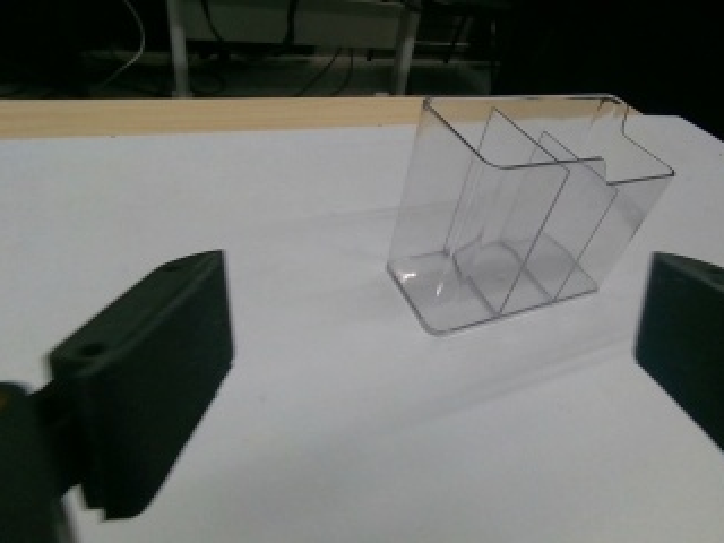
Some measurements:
**Compare the depth of the spot at pixel (250,53) and the organizer at (523,213). Which is farther?**
spot at pixel (250,53)

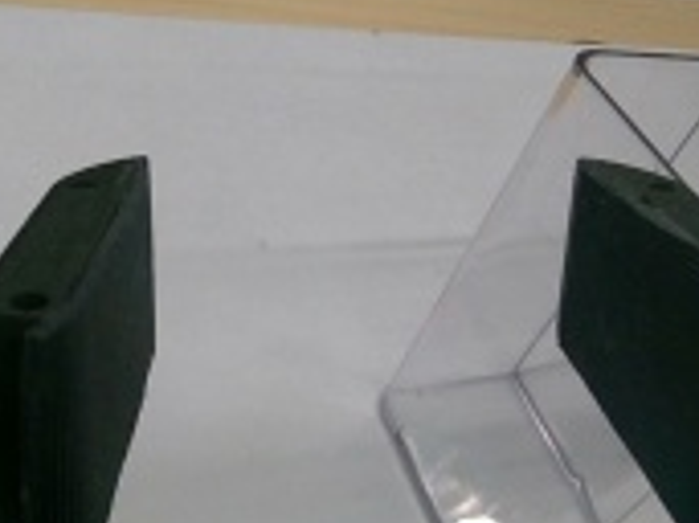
**Compare the depth of the spot at pixel (414,55) and the spot at pixel (582,455). Which is farther?**
spot at pixel (414,55)

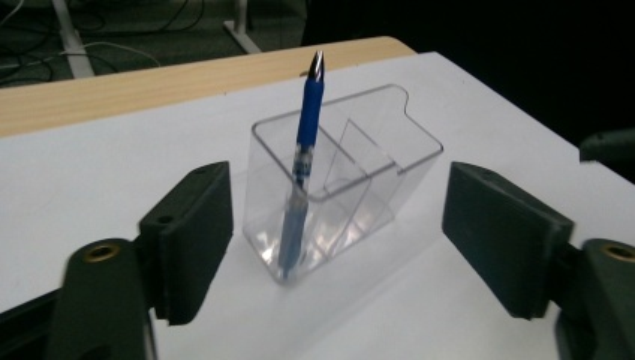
**Compare the depth of the spot at pixel (225,116) and the spot at pixel (288,153). Which is farther?**
spot at pixel (225,116)

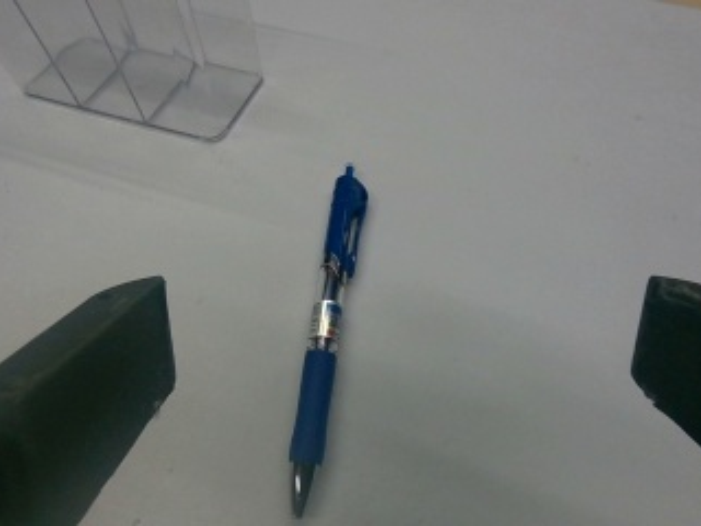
**Compare the depth of the spot at pixel (90,327) and the spot at pixel (377,500). Which is farther?**
spot at pixel (377,500)

